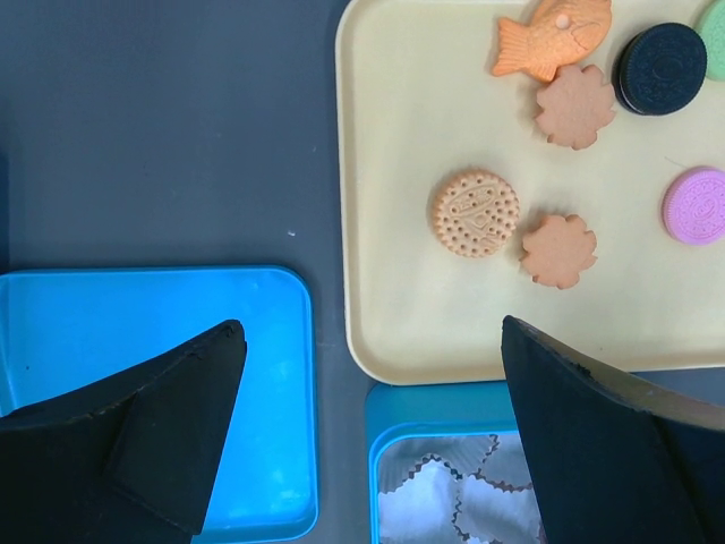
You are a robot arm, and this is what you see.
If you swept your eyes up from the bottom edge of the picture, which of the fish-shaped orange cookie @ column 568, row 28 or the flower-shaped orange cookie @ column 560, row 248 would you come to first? The flower-shaped orange cookie.
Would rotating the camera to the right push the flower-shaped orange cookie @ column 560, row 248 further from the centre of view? No.
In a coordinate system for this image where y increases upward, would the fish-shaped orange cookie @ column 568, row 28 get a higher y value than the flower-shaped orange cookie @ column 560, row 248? Yes.
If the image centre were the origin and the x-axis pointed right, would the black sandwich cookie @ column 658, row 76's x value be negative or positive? Positive.
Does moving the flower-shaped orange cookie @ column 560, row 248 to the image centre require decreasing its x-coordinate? Yes.
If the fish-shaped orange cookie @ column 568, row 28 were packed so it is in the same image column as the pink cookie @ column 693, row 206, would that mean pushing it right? Yes.
